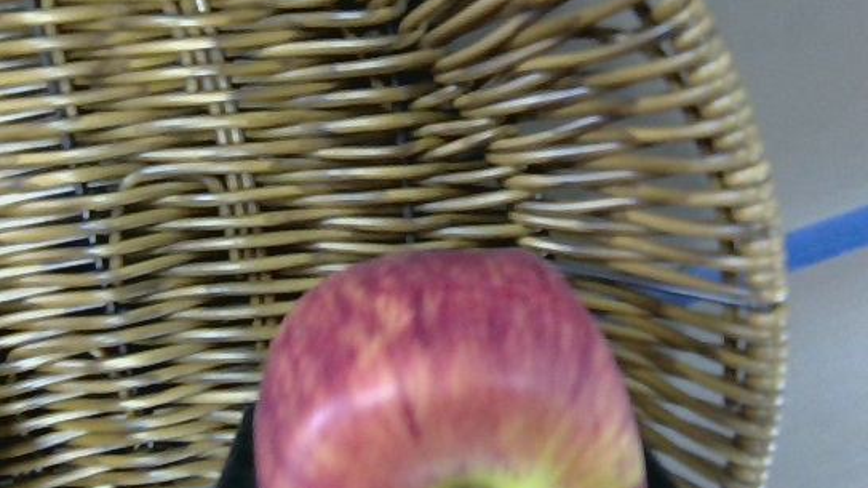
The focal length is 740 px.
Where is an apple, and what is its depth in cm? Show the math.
Pixel: (446, 440)
Opposite edges: (254, 418), (633, 418)
Size in pixels = 633 - 254 = 379 px
Actual size ≈ 6.2 cm
Depth = focal length · actual size / size in pixels = 740 · 6.2 / 379 = 12.1 cm
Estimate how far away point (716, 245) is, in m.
0.166
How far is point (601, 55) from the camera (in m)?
0.157
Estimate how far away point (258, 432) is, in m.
0.125
